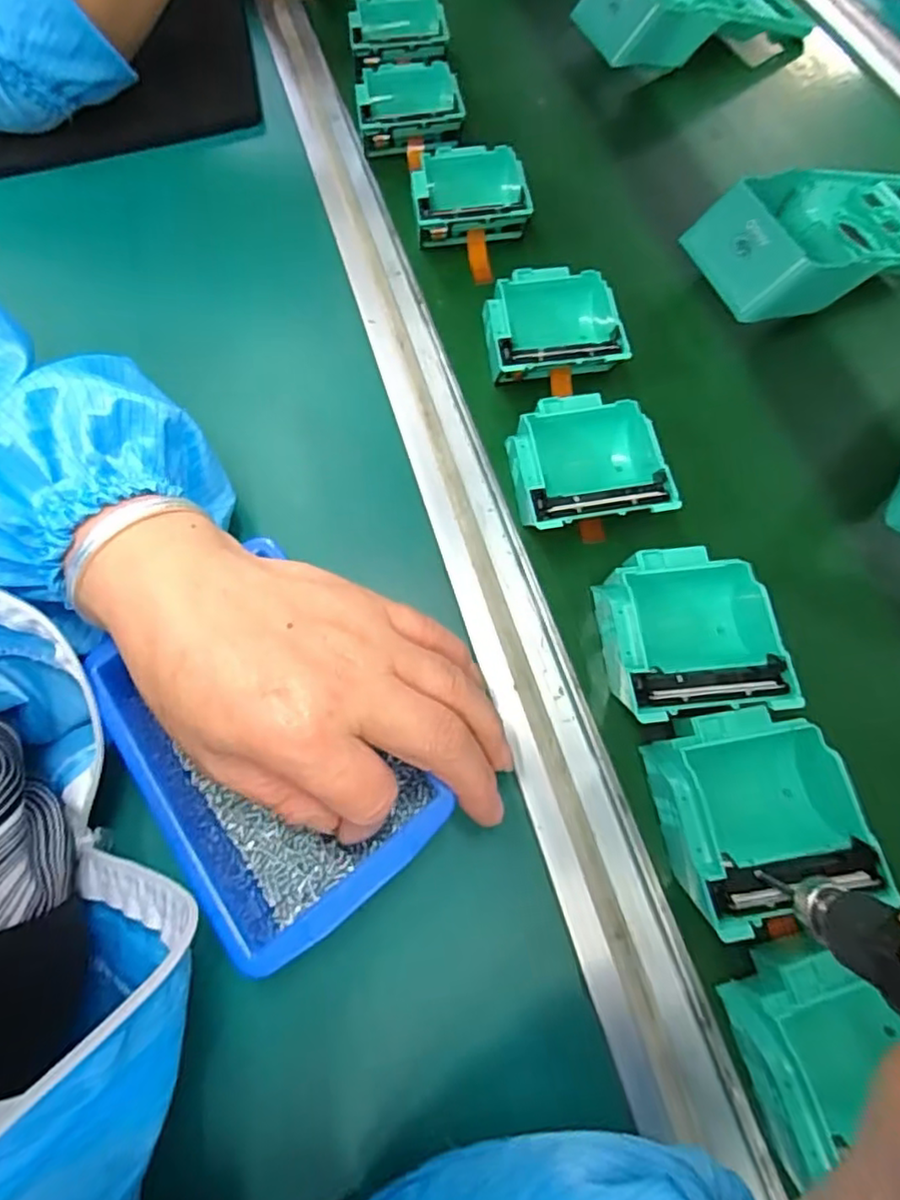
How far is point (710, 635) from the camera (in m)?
0.293
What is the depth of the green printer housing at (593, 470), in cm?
35.0
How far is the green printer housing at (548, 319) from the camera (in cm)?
39.1
